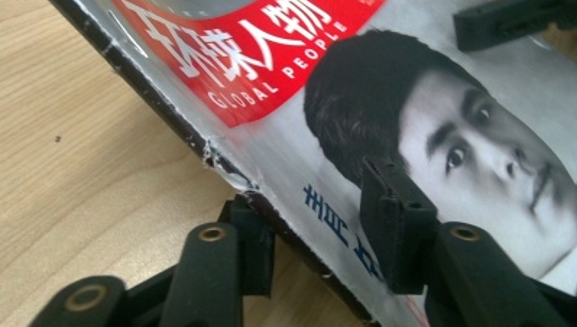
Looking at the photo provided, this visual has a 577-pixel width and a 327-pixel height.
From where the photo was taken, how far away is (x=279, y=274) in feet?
0.381

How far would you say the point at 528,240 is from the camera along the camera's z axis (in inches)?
5.35

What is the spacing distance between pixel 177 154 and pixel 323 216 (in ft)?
0.231

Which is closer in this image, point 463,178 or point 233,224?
point 233,224

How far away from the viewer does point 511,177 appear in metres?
0.145

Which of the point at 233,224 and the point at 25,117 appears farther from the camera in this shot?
the point at 25,117

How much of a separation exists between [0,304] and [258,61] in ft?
0.410

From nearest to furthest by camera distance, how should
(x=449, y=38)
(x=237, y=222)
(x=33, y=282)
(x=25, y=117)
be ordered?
(x=237, y=222), (x=33, y=282), (x=25, y=117), (x=449, y=38)

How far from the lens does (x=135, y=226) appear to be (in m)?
0.114

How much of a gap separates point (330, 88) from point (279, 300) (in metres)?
0.087

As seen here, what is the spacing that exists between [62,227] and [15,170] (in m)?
0.030

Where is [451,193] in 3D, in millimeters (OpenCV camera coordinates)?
(66, 12, 127)

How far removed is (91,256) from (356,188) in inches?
3.71

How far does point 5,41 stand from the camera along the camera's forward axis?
0.135 metres

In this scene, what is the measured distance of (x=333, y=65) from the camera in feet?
0.480

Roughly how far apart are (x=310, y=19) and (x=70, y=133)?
0.120m

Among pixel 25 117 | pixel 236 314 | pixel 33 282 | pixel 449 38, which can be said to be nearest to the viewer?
pixel 236 314

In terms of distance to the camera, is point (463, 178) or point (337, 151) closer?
point (337, 151)

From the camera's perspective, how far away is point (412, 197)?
75mm

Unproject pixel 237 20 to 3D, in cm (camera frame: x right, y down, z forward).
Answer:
(-2.4, -6.6, 14.5)

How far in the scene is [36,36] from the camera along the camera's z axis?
0.453ft

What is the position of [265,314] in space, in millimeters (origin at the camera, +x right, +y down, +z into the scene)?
(-8, 53, 110)

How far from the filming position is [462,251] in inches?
2.38
